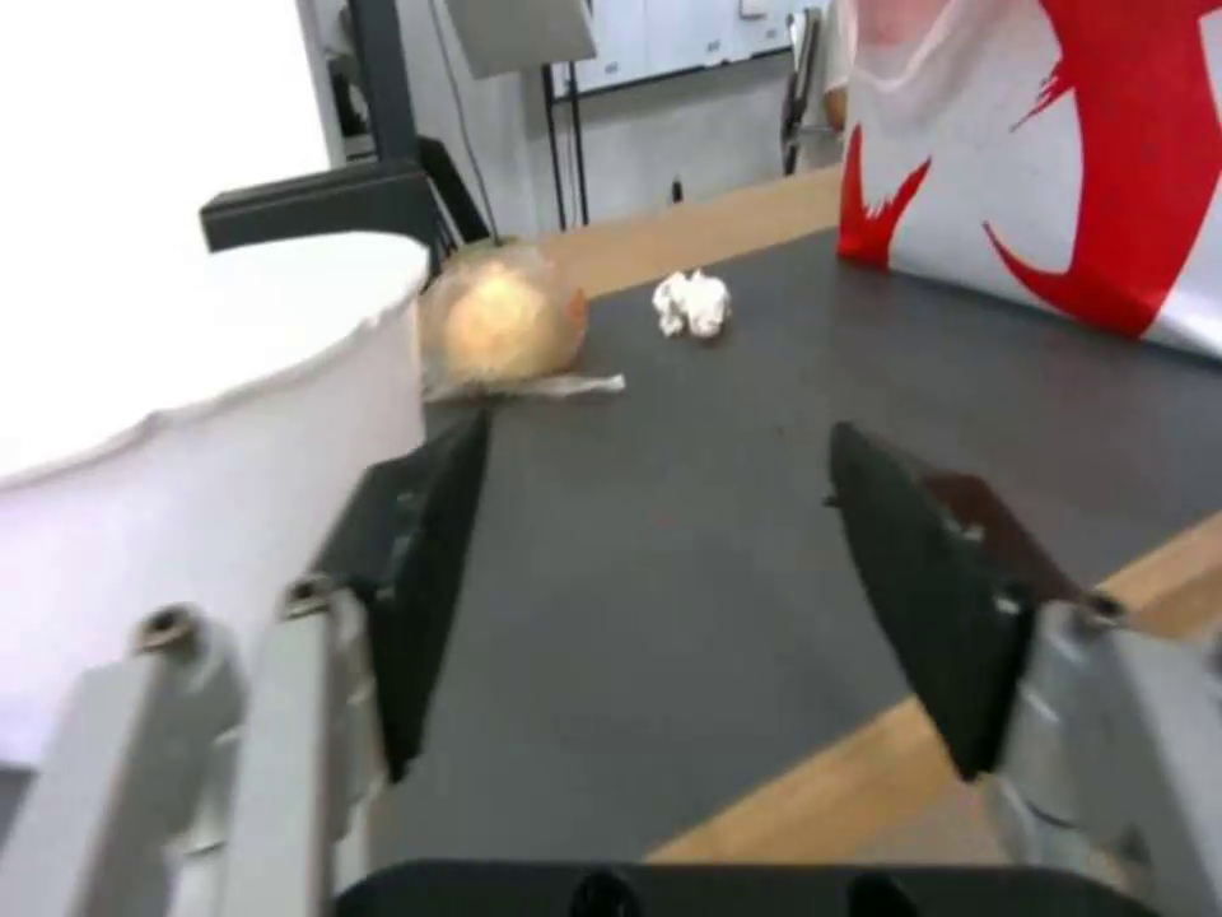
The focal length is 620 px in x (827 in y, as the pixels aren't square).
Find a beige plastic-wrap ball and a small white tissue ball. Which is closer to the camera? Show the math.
Beige plastic-wrap ball: pixel (502, 319), depth ~ 37.9 cm
Small white tissue ball: pixel (693, 305), depth ~ 42.1 cm
Compare the depths: 37.9 < 42.1
Answer: beige plastic-wrap ball
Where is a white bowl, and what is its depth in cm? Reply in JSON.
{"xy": [166, 433], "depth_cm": 15.3}
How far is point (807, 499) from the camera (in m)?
0.27
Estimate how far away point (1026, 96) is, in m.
0.33
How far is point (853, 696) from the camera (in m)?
0.18
